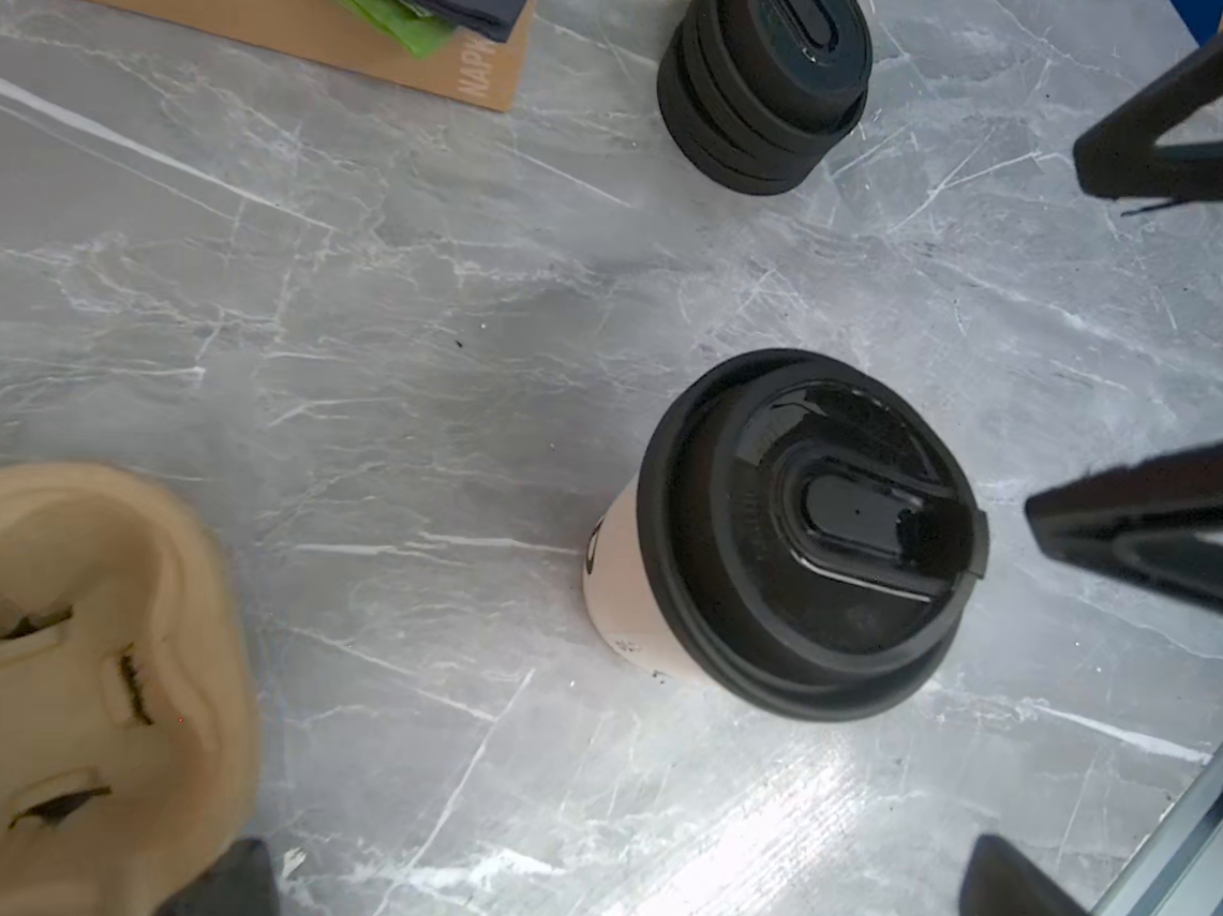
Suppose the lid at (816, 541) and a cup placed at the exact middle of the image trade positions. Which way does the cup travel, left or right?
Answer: right
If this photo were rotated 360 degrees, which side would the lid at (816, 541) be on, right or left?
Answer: right
